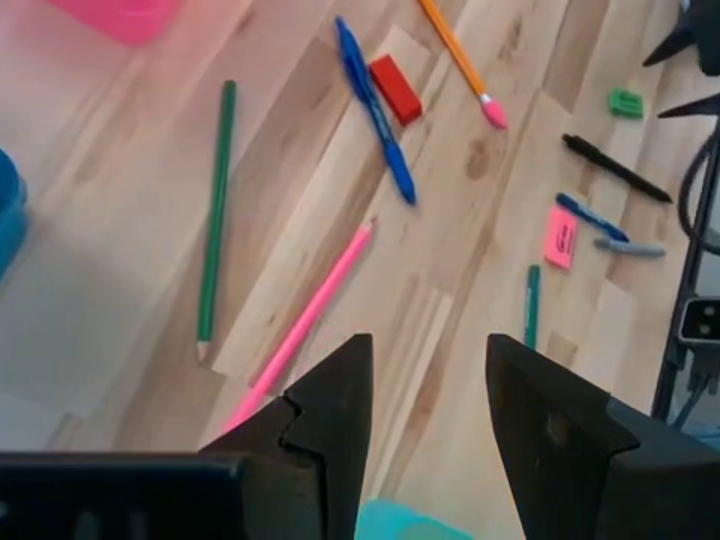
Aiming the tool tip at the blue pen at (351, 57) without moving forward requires 41 mm to the left and 83 mm up.
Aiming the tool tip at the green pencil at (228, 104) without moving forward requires 115 mm to the left and 52 mm up.
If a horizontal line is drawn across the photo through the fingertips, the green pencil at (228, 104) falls above it.
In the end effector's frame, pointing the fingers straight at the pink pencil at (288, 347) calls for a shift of 76 mm to the left and 90 mm down.
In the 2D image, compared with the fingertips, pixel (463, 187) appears higher.
